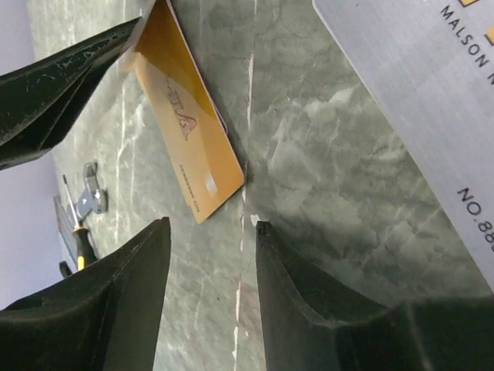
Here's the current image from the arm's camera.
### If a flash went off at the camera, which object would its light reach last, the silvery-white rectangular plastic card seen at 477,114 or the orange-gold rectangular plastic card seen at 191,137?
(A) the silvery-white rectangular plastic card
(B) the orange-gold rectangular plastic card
B

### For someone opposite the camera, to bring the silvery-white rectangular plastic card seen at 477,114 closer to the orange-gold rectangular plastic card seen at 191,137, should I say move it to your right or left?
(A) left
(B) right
B

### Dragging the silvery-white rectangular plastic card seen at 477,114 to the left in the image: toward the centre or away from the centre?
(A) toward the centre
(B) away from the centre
A

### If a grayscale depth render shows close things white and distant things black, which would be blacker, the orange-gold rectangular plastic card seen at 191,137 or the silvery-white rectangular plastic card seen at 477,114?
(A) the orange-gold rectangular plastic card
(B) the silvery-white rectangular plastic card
A

